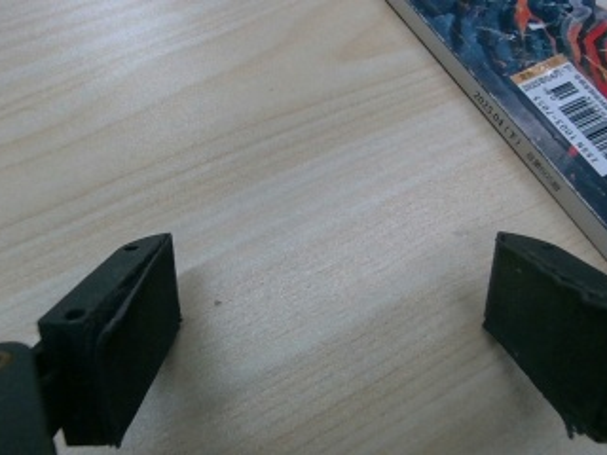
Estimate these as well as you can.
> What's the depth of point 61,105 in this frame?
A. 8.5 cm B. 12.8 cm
B
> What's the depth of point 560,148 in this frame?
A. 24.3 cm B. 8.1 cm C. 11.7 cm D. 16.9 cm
C
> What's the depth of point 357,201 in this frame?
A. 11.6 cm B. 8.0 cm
A
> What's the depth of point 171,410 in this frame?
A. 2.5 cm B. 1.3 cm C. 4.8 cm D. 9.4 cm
D
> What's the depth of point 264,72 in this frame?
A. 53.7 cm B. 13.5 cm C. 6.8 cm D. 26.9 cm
B
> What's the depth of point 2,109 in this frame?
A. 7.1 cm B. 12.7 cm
B
